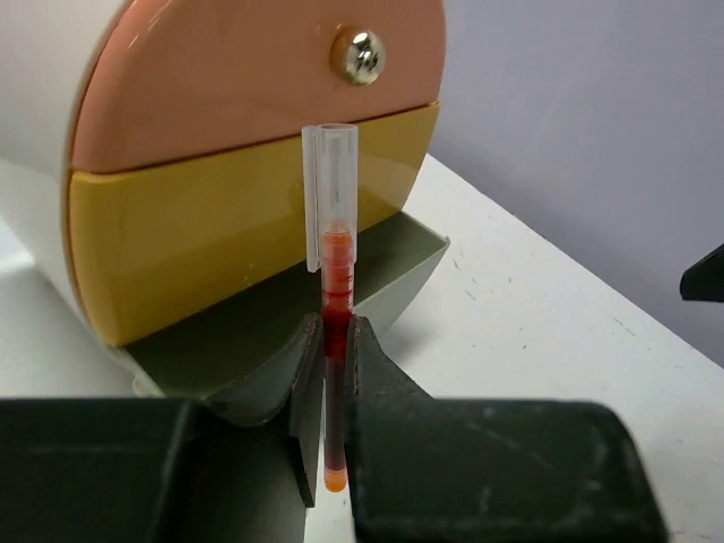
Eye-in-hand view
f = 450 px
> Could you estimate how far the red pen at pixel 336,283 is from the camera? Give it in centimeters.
Roughly 13.4 centimeters from the viewpoint.
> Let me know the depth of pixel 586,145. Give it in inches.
Depth: 21.1 inches.
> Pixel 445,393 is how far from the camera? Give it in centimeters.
The depth is 33.3 centimeters.
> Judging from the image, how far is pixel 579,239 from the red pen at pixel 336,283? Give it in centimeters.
About 53.1 centimeters.
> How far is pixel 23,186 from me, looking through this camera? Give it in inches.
It's about 6.7 inches away.
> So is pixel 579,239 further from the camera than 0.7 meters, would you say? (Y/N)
N.
